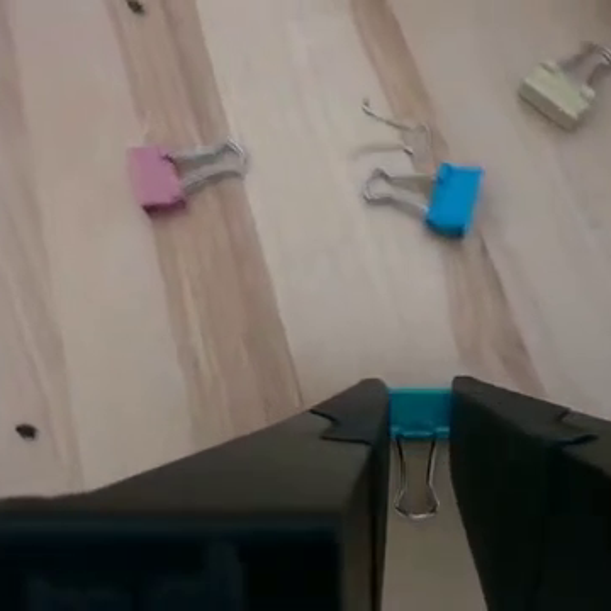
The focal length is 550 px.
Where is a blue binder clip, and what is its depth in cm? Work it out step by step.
Position in the image: (420, 406)
Edge pixels: (420, 389), (420, 520)
Size in the image = 520 - 389 = 131 px
True size ≈ 2.3 cm
Distance = focal length × true size / size in the image = 550 × 2.3 / 131 = 9.7 cm
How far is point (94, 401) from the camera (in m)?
0.103
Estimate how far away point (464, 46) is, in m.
0.120
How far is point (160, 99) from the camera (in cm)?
11.7
